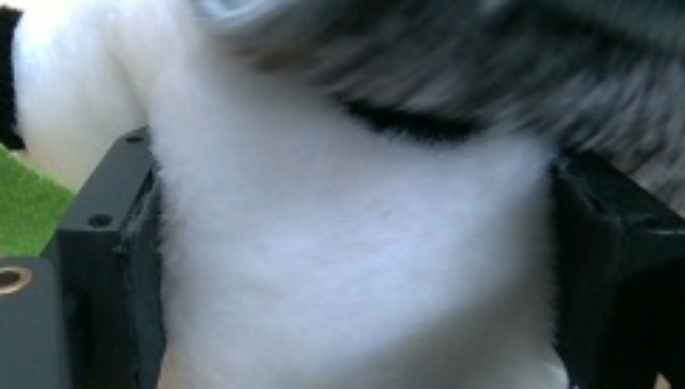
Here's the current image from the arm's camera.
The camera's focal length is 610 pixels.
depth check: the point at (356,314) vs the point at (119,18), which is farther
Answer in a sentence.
The point at (119,18) lies farther out.
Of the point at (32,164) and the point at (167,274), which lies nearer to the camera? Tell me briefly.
The point at (167,274), it seems.
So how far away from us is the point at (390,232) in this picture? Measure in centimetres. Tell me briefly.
Looks like 10 cm.
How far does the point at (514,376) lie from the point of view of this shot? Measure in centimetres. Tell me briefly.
9 cm, roughly.
